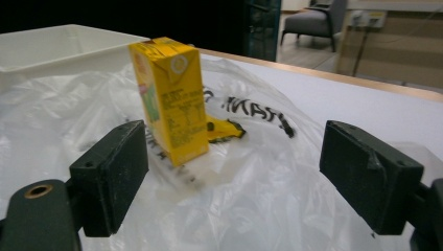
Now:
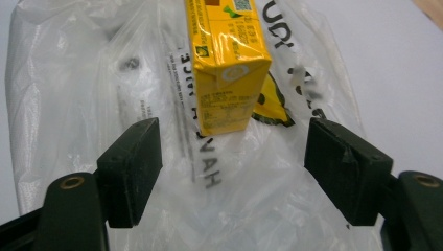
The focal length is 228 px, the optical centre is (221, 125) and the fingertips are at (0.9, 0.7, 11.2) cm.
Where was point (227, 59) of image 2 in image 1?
[170, 53]
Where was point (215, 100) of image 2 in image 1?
[173, 100]
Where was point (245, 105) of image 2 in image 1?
[196, 103]
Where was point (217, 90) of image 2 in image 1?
[172, 88]
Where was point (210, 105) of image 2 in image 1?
[170, 105]
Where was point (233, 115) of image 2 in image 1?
[192, 121]
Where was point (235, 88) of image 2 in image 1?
[184, 84]
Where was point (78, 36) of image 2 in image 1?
[42, 118]
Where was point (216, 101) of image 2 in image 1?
[174, 101]
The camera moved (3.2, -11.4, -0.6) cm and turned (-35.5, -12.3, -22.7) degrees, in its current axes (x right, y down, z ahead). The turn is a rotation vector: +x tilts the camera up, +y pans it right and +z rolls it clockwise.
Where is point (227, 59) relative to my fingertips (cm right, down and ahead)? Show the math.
In image 1: (170, 53)
Lens distortion: small
Without the rotation = (170, 53) rotated by (35.5, 12.3, 22.7) degrees = (295, -186)
Shift in y = -186 − 59 = -245 px
Pixels from centre = -186 − 125 = -311 px
Depth = (focal length × move down − pixels from centre × move ahead) / shift = (228 × (-11.4) − (-311) × (-0.6)) / (-245) = (-2599.2 − 186.6) / (-245) = -2785.8 / (-245) = 11.4 cm
Right of the camera = (x − centre x) × depth / focal length = (227 − 221) × 11.4 / 228 = 0.3 cm
Down from the camera = (y − centre y) × depth / focal length = (59 − 125) × 11.4 / 228 = -3.3 cm
Offset = (right, down, depth) − fingertips = (0.3, -3.3, 11.4) − (0.9, 0.7, 11.2) = (-0.6, -4.0, 0.2) cm
Would the fingertips close on that exact spot? no
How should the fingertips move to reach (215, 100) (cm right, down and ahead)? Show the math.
In image 1: (173, 100)
Lens distortion: small
Without the rotation = (173, 100) rotated by (35.5, 12.3, 22.7) degrees = (268, -86)
Shift in y = -86 − 100 = -186 px
Pixels from centre = -86 − 125 = -211 px
Depth = (focal length × move down − pixels from centre × move ahead) / shift = (228 × (-11.4) − (-211) × (-0.6)) / (-186) = (-2599.2 − 126.6) / (-186) = -2725.8 / (-186) = 14.7 cm
Right of the camera = (x − centre x) × depth / focal length = (215 − 221) × 14.7 / 228 = -0.4 cm
Down from the camera = (y − centre y) × depth / focal length = (100 − 125) × 14.7 / 228 = -1.6 cm
Offset = (right, down, depth) − fingertips = (-0.4, -1.6, 14.7) − (0.9, 0.7, 11.2) = (-1.3, -2.3, 3.5) cm
Would the fingertips close on that exact spot? no
